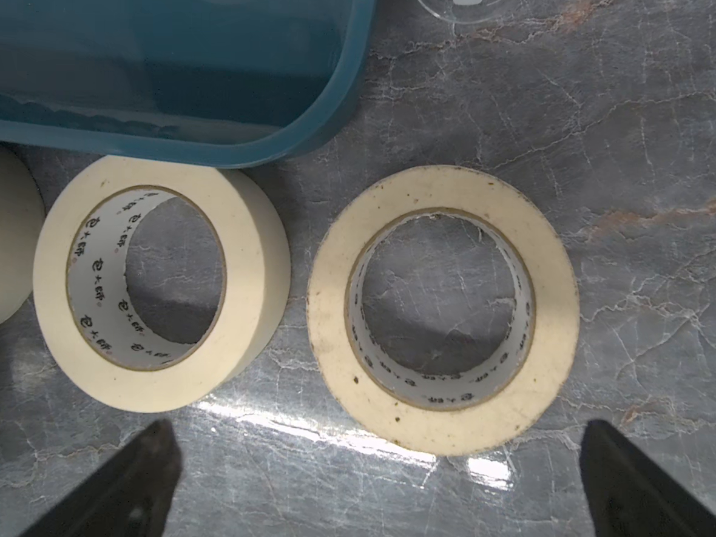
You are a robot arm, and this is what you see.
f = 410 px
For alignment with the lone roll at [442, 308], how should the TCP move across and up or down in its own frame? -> right: 34 millimetres and down: 48 millimetres
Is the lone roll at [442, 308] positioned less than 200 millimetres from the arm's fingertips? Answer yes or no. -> yes
